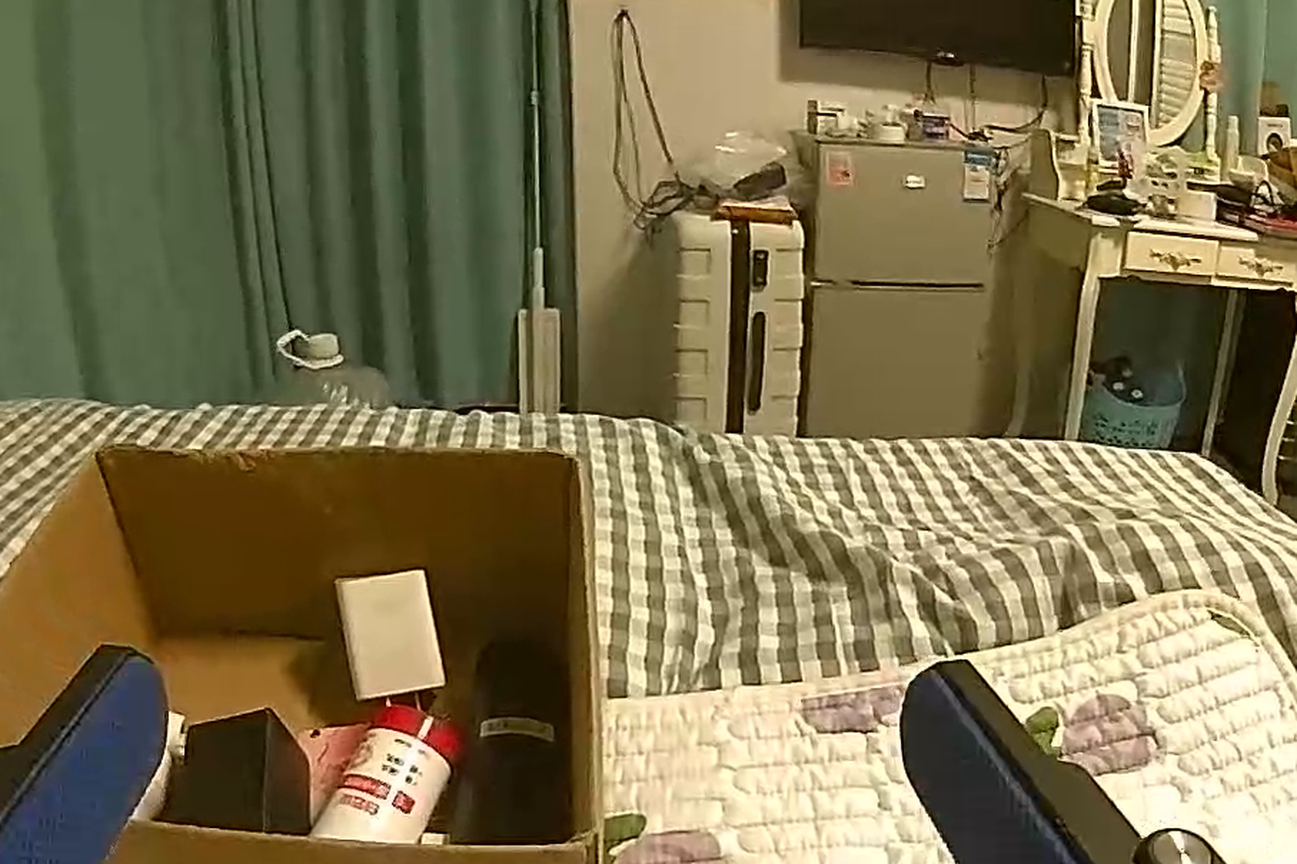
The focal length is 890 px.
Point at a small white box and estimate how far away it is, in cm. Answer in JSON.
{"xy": [386, 630], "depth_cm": 36.6}
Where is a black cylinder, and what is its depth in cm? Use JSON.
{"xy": [519, 737], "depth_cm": 32.4}
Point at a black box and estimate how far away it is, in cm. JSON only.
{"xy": [248, 773], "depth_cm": 29.0}
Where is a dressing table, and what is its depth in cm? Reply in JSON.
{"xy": [1184, 272], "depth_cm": 155.4}
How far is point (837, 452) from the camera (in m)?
0.58
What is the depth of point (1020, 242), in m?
1.89
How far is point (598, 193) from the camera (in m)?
2.17
